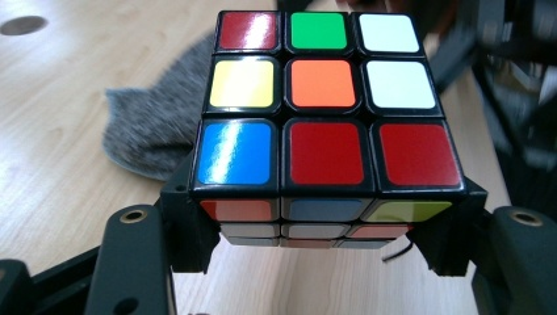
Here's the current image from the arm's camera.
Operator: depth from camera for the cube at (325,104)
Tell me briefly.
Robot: Maybe 0.070 metres.
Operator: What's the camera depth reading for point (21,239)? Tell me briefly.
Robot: About 0.173 metres.
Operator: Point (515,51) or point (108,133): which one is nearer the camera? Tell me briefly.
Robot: I'd say point (515,51).
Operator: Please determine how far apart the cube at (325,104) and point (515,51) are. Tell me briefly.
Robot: It's about 0.108 metres.
